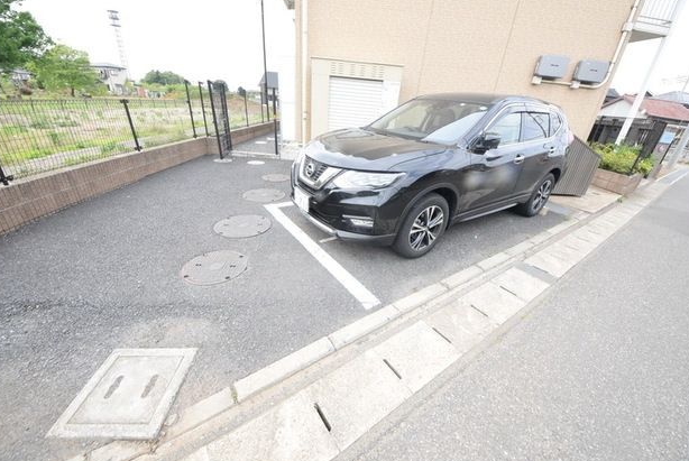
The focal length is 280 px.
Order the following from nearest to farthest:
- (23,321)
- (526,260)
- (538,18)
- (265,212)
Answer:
(23,321)
(526,260)
(265,212)
(538,18)

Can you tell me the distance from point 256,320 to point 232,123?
8702mm

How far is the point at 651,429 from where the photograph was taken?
168cm

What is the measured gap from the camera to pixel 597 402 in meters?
1.81

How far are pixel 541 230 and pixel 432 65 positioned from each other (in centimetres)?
541

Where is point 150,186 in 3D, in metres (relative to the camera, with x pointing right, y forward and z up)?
(-3.33, 4.83, 0.76)

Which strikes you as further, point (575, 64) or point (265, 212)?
point (575, 64)

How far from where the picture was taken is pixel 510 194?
379 cm

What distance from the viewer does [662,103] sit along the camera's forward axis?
82.2ft

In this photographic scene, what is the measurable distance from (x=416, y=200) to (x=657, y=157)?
11.3 metres

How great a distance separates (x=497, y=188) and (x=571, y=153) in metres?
3.46

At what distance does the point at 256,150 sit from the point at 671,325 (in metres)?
8.29

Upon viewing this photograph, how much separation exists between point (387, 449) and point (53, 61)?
4877 cm

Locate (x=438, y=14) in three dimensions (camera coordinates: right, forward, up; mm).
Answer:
(2318, 6957, 5365)

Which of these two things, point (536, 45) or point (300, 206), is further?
point (536, 45)

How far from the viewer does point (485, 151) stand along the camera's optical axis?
308 cm

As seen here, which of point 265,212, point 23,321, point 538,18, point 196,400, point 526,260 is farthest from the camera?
point 538,18

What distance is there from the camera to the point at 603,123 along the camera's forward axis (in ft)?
36.6

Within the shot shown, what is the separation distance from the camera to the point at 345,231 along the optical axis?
277 centimetres

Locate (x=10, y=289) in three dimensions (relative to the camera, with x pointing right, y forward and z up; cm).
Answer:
(-278, 234, -49)

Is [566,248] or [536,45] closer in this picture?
[566,248]

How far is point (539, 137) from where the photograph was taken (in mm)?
3842

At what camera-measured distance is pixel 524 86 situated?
8.06 m
